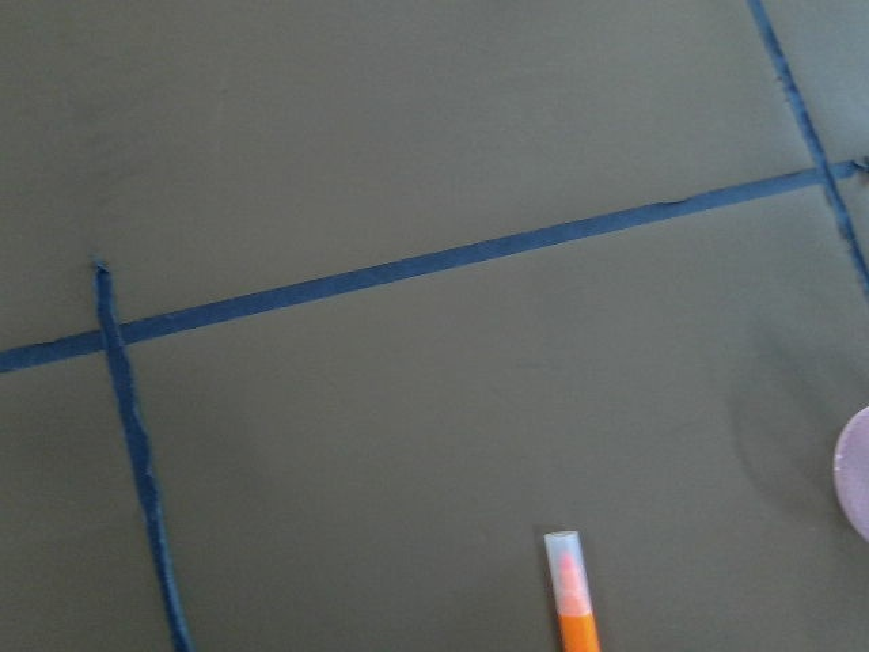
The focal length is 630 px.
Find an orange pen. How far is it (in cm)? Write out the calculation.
Pixel: (562, 544)
Edge pixels: (555, 596), (587, 590)
Span in pixels = sqrt((587 - 555)^2 + (596 - 590)^2) = 33 px
Physical span ≈ 1.6 cm
Distance = focal length * physical span / span in pixels = 630 * 1.6 / 33 = 30.5 cm
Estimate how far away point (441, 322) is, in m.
0.319
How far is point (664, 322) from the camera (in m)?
0.338
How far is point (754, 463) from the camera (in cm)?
33.1
